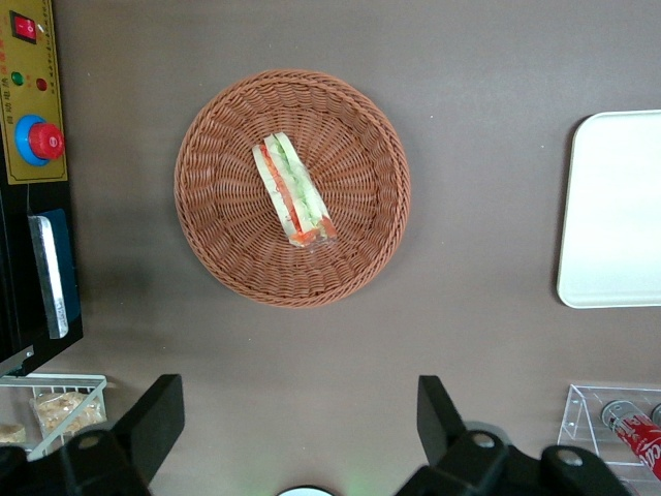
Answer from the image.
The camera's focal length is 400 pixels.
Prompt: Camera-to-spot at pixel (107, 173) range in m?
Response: I'd estimate 0.549 m.

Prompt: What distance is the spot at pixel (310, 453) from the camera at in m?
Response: The camera is 0.665 m from the spot at pixel (310, 453).

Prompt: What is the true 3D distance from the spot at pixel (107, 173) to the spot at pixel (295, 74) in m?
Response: The distance is about 0.297 m.

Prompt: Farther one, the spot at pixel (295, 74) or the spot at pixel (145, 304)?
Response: It's the spot at pixel (145, 304).

